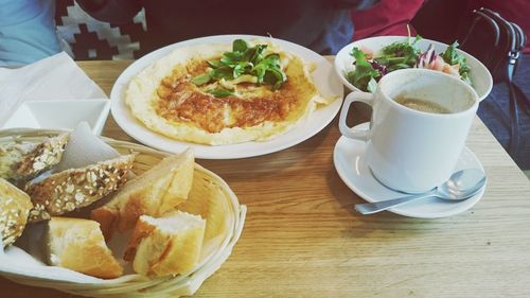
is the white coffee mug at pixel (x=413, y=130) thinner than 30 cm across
Yes.
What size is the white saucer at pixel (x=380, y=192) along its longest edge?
Roughly 14.2 cm.
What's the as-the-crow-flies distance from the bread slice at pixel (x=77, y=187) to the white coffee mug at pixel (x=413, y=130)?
Roughly 28.9 cm.
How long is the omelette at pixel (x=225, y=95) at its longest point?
Roughly 23.9 cm.
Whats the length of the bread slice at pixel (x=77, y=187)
Roughly 9.5 cm.
